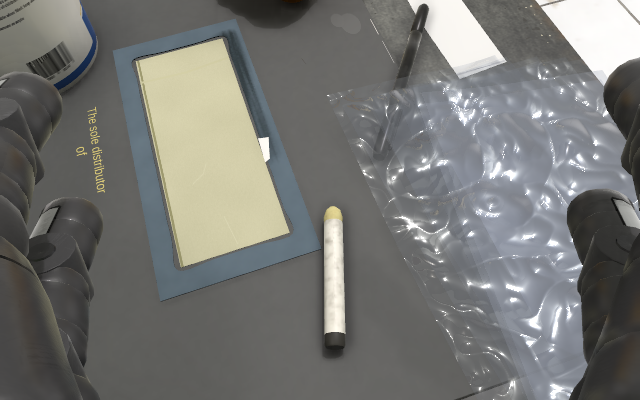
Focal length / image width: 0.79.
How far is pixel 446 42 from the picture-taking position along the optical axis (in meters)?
0.40

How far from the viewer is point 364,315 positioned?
29.5cm

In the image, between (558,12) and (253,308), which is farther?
(558,12)

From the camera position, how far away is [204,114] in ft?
1.22

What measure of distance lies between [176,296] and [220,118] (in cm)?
13.4

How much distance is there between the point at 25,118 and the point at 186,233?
0.22 metres

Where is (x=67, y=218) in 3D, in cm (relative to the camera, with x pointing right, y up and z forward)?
(-6.8, -0.5, 13.7)

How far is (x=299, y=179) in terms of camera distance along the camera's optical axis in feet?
1.12

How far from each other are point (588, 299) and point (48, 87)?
134mm

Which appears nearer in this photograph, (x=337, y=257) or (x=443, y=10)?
(x=337, y=257)

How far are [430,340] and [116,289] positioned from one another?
18.8 cm

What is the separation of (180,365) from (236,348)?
0.03 meters

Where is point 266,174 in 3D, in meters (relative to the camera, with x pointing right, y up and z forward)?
(-0.036, 0.017, 0.344)

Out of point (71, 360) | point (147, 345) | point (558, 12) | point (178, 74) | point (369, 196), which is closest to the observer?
point (71, 360)

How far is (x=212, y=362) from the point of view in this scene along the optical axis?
0.28 metres

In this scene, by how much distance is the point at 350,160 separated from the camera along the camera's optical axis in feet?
1.14

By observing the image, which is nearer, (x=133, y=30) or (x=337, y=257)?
(x=337, y=257)

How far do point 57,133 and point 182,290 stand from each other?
0.16 meters

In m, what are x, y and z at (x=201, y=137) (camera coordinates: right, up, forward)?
(-0.084, 0.044, 0.361)

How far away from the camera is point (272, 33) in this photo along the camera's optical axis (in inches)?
16.14

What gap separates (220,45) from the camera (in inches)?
15.94

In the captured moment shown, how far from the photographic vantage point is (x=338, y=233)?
1.015 ft

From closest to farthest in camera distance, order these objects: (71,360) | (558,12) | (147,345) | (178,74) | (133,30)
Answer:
1. (71,360)
2. (147,345)
3. (178,74)
4. (133,30)
5. (558,12)
